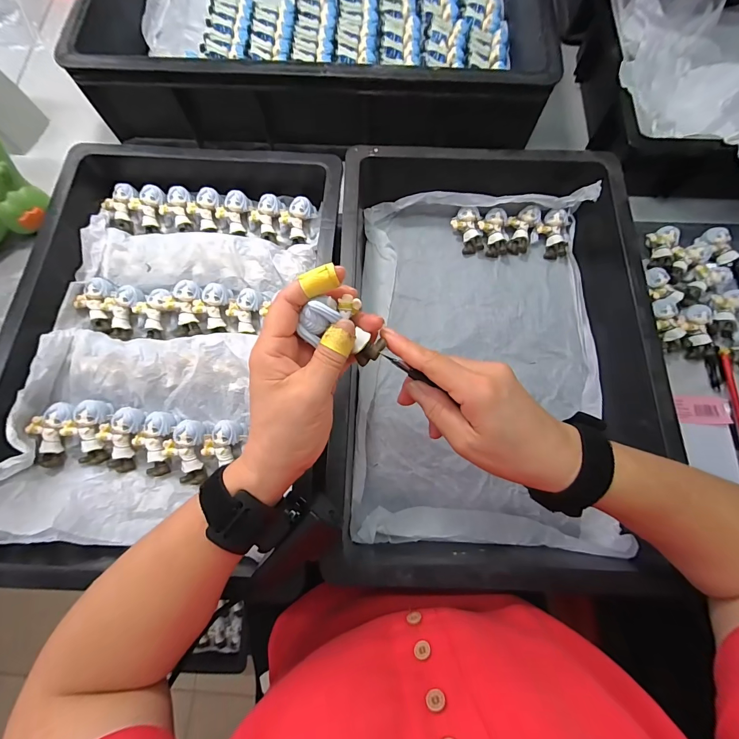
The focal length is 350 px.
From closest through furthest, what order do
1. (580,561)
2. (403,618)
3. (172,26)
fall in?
1. (403,618)
2. (580,561)
3. (172,26)

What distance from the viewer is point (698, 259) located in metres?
0.431

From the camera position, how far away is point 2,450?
32.2 cm

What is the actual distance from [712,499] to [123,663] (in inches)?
15.08

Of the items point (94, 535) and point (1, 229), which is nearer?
point (94, 535)

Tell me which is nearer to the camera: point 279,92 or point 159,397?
point 159,397

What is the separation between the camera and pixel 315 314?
22.5cm

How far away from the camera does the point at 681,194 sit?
18.42 inches

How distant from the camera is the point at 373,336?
0.246 m

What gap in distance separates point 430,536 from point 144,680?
0.236 m

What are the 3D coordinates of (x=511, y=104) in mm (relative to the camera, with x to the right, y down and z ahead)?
(174, -324, 431)

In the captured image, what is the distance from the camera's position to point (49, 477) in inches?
14.10

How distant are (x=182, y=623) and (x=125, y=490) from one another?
16.6cm

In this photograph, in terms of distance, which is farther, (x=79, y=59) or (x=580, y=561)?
(x=79, y=59)

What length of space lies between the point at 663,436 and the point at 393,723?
305 mm

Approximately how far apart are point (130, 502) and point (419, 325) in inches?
14.19

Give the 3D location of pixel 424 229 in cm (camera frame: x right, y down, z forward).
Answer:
(7.3, -18.8, 47.3)

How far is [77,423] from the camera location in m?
0.352

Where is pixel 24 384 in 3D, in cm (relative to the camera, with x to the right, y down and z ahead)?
(-34.1, 1.5, 34.7)

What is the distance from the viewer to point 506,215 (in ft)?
1.508

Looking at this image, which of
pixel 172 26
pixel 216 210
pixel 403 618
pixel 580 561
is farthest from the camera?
pixel 172 26

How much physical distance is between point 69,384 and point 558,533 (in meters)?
0.524

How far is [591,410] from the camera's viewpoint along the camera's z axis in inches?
15.35
